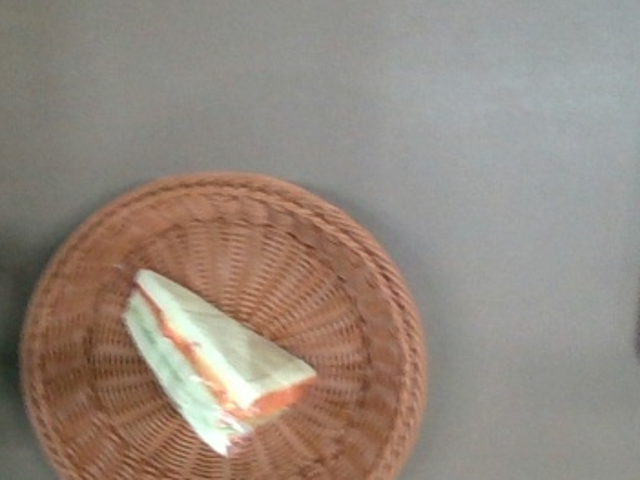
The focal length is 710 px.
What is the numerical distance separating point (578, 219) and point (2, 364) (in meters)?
0.466

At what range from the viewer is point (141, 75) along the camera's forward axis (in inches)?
20.60

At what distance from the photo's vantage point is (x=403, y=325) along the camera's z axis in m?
0.505

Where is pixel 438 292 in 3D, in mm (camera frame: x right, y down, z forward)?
(91, 42, 558)

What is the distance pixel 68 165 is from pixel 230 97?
135 mm

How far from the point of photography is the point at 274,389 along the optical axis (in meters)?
0.464

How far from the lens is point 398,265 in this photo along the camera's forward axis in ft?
1.815

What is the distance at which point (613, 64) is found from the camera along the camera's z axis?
53.9cm

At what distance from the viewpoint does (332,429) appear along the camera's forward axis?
1.818 ft

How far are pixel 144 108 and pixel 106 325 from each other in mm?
169

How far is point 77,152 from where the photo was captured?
20.81 inches

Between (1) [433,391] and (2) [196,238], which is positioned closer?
(2) [196,238]

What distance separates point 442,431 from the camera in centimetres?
57.4

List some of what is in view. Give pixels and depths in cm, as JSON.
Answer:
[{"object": "basket", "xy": [365, 417], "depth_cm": 54.5}, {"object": "sandwich", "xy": [214, 362], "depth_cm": 45.6}]

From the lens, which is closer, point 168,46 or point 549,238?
point 168,46

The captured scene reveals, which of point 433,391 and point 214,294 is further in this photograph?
point 433,391

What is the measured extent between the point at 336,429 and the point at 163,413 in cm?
13.8

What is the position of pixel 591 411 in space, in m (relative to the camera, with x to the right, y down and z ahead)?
(0.215, 0.137, 0.577)
